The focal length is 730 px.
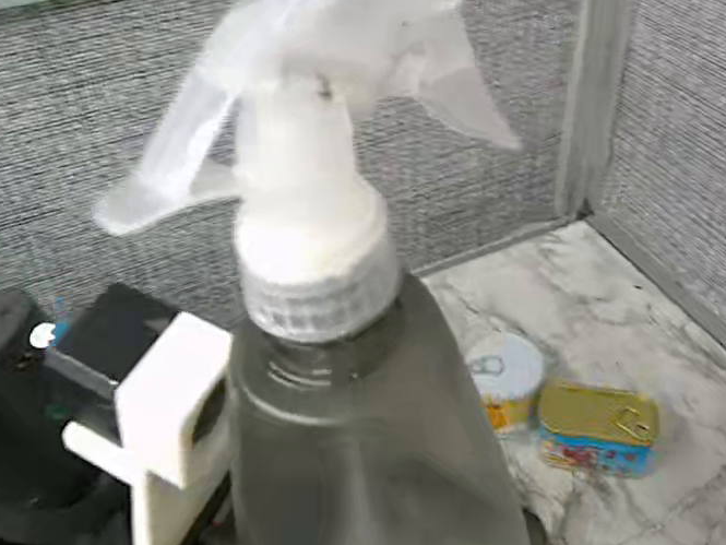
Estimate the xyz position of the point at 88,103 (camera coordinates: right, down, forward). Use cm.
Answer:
(-24.9, -14.5, 65.4)

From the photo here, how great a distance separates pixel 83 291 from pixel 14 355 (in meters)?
0.524

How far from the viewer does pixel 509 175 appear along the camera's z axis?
912 mm

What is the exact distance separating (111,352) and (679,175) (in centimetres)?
73.9

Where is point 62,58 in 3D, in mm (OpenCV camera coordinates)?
(-261, -175, 624)

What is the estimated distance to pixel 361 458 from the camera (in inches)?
6.16

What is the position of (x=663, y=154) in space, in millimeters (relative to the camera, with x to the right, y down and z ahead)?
(336, -126, 812)

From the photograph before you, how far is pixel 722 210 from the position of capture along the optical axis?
29.77 inches

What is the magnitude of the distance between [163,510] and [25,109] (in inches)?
20.34

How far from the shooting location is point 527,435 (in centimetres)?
70.1

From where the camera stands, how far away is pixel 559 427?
652 mm

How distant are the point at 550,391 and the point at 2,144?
1.754ft

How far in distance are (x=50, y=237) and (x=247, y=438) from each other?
617 millimetres

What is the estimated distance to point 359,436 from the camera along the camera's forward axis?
15.5 centimetres

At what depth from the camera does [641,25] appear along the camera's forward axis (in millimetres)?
788

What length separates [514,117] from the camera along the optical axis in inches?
33.98

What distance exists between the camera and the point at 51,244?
2.346ft

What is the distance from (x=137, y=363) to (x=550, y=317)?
2.219ft
